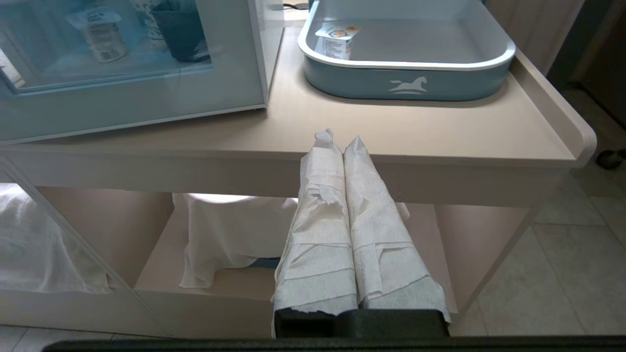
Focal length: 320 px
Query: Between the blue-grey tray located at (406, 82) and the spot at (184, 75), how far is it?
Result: It's about 31.3 cm.
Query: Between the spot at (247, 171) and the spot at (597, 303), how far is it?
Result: It's about 142.5 cm.
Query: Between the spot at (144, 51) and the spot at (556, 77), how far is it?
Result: It's about 242.3 cm.
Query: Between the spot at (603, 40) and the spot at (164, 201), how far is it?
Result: It's about 255.2 cm.
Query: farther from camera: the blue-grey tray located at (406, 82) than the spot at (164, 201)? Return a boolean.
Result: False
